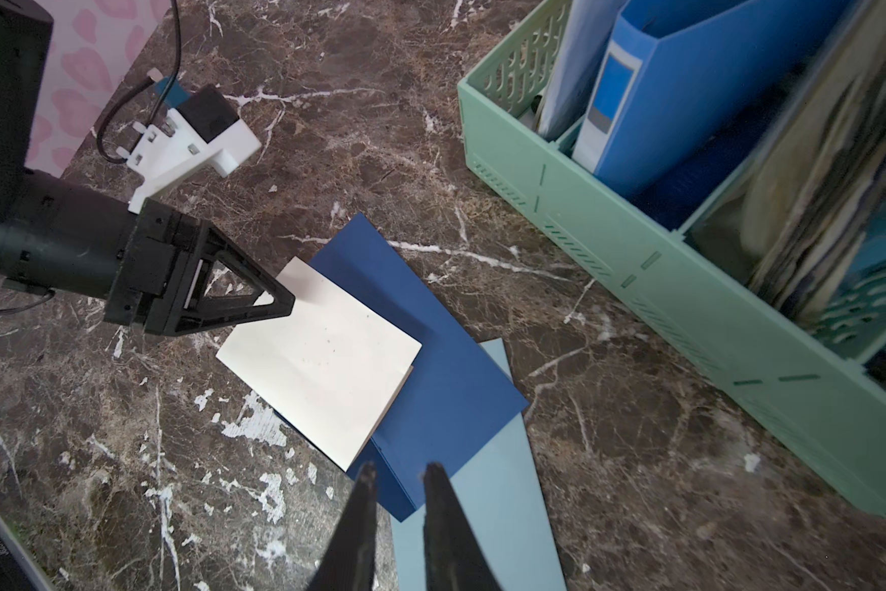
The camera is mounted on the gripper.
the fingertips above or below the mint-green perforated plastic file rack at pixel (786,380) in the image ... below
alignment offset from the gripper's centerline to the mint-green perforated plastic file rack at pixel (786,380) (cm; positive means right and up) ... [+19.8, -2.8]
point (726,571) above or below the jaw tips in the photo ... below
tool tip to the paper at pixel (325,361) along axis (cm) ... 15.1
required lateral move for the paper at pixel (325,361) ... left
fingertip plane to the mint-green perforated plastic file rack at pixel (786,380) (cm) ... 7.4
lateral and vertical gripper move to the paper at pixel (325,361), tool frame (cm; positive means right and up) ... [-5.8, -7.7]
